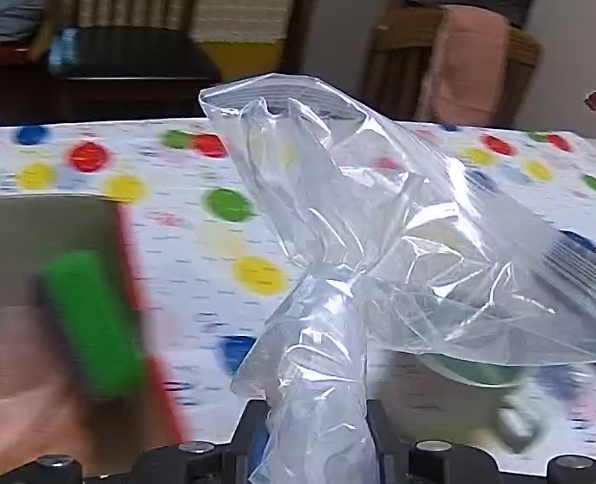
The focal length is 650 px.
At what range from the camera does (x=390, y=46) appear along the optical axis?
1.139 m

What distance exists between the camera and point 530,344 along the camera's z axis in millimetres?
173

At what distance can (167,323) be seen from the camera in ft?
1.409

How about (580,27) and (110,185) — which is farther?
(580,27)

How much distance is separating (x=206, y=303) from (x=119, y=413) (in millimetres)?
171

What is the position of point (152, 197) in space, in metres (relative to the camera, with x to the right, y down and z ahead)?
(-0.125, -0.038, 0.544)

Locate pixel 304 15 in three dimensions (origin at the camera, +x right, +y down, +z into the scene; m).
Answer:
(0.019, -0.765, 2.086)

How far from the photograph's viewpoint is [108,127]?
0.624 metres

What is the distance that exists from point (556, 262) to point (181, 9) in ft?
5.853

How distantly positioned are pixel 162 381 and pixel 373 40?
0.967m

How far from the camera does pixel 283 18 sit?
2009 mm

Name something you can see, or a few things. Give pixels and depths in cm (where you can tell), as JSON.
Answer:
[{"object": "green sponge", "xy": [92, 326], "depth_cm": 27.5}, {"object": "clear plastic zip bag", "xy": [389, 240]}, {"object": "pale green mug", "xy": [458, 395], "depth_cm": 34.3}]

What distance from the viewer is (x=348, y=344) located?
0.458ft

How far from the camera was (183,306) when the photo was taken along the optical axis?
0.445m

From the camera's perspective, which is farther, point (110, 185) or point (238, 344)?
point (110, 185)

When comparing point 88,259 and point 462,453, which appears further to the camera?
point 88,259

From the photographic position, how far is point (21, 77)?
2.286 meters

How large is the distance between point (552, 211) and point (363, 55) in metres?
1.825
